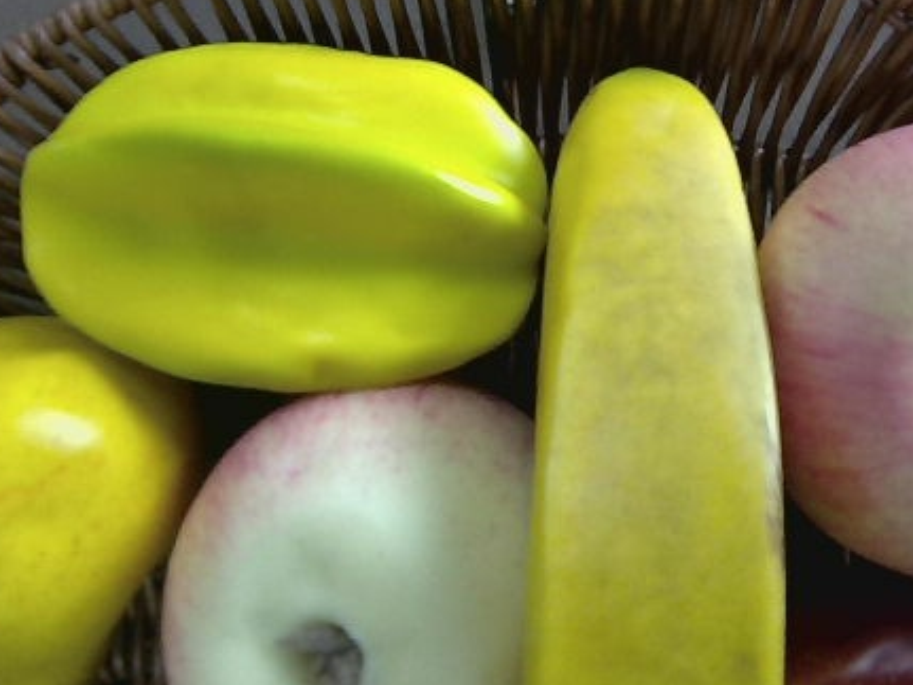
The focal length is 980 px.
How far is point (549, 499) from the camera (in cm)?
14.6
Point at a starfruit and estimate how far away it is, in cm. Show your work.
Position in the image: (274, 217)
Endpoints: (22, 217), (543, 217)
Size in the image = 543 − 22 = 521 px
True size ≈ 9.9 cm
Depth = focal length × true size ÷ size in the image = 980 × 9.9 ÷ 521 = 18.6 cm
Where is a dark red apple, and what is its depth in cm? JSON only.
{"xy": [894, 658], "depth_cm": 17.2}
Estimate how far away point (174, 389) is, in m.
0.190
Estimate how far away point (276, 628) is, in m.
0.159
